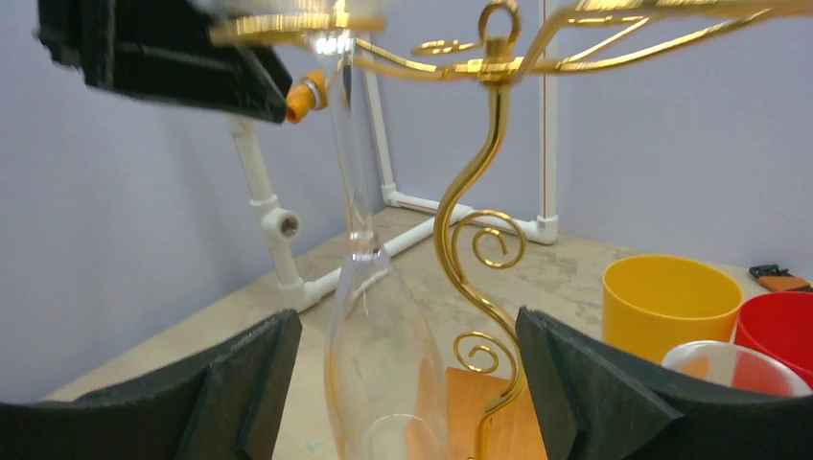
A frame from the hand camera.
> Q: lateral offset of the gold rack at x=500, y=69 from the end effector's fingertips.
Measured sideways from the fingers, the position of the gold rack is 4 cm to the right.
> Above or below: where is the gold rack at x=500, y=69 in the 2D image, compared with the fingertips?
In the 2D image, the gold rack at x=500, y=69 is above the fingertips.
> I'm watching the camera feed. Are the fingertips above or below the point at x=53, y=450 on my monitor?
The fingertips appear above the point at x=53, y=450 in the frame.
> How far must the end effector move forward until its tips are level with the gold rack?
For the fingertips to be even with the gold rack, the arm must advance 10 cm.
